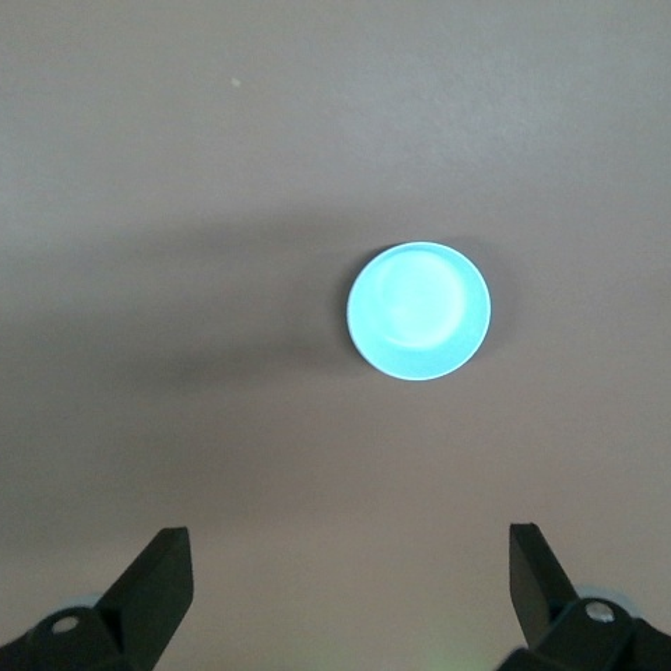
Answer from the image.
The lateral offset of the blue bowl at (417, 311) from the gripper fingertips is 1.7 inches to the right.
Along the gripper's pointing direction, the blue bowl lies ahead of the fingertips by 13.6 inches.
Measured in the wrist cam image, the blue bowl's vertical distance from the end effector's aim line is 1.8 inches up.
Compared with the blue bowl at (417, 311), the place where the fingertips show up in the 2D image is lower.
